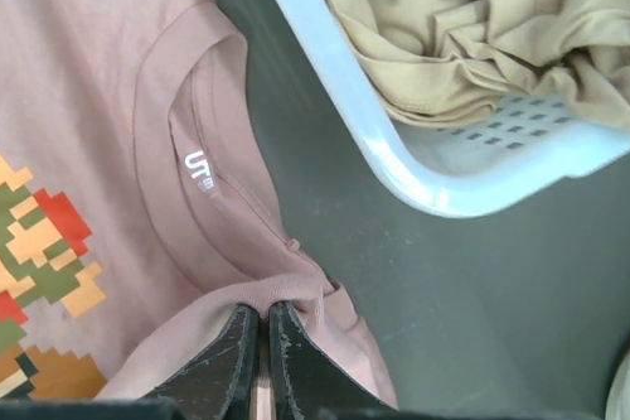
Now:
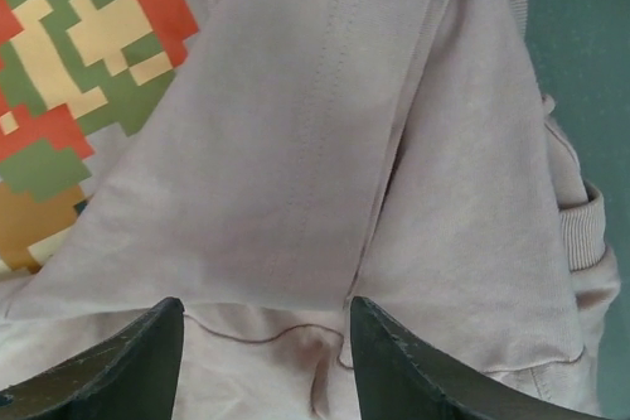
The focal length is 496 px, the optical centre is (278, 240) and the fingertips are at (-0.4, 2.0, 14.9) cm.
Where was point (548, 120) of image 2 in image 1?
[298, 250]
